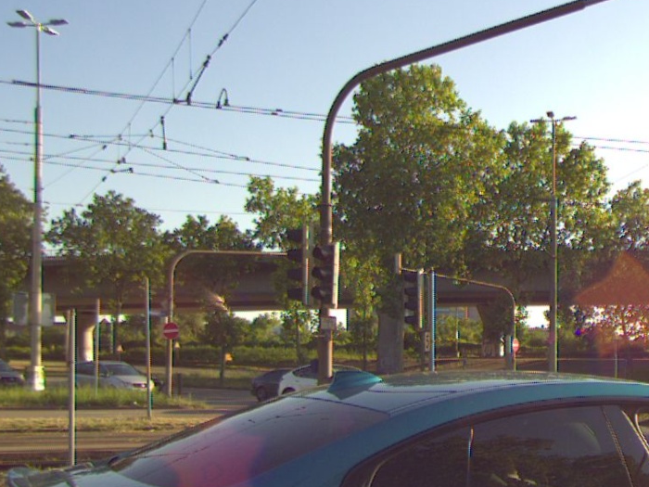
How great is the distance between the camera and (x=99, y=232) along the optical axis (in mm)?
76180

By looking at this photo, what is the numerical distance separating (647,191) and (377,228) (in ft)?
118

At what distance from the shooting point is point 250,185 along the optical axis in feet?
181

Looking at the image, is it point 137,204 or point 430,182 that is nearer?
point 430,182

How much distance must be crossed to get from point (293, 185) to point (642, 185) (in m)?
34.1

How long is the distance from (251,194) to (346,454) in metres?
53.9

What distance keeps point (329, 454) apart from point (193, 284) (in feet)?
201

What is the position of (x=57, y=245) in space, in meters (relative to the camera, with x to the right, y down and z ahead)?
(-21.32, 0.40, 79.50)

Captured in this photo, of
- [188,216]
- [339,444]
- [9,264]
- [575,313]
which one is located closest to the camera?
[339,444]

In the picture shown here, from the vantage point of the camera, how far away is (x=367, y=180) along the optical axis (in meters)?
47.9

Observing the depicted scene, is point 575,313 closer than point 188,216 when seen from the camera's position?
No

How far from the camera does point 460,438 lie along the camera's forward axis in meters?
2.70

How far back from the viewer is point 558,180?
178 feet

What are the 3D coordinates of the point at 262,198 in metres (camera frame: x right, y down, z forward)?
(-3.34, -2.43, 54.55)

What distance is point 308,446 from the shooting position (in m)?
2.64

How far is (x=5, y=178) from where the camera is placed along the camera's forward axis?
74.8 meters

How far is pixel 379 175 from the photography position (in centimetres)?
4877

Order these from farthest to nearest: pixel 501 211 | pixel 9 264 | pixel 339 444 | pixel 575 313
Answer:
pixel 9 264 > pixel 575 313 > pixel 501 211 > pixel 339 444

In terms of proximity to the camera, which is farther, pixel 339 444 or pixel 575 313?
pixel 575 313

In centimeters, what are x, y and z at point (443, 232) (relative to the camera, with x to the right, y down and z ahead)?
(777, -74, 5880)

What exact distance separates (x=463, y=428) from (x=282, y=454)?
60 cm

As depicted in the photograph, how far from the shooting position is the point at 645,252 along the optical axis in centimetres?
7362

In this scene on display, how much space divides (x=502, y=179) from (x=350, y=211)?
10723 millimetres
